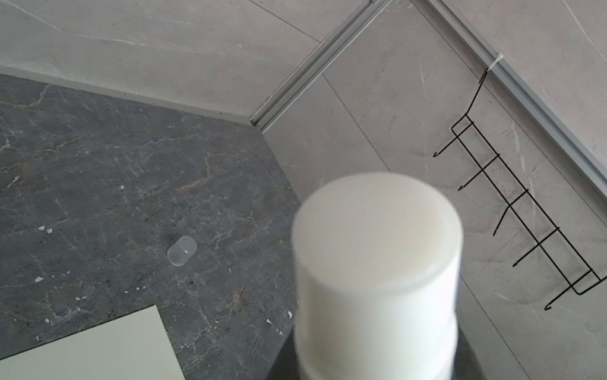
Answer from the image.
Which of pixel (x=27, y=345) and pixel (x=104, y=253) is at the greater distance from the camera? pixel (x=104, y=253)
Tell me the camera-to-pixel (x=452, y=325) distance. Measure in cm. approx. 5.8 cm
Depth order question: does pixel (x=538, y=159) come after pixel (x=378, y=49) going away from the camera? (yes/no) no
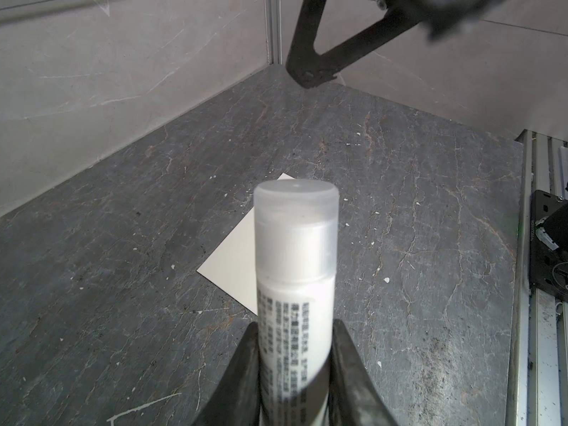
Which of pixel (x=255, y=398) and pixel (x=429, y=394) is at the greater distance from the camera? pixel (x=429, y=394)
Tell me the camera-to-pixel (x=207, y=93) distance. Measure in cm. approx. 63.8 cm
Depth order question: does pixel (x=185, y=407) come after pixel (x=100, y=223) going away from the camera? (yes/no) no
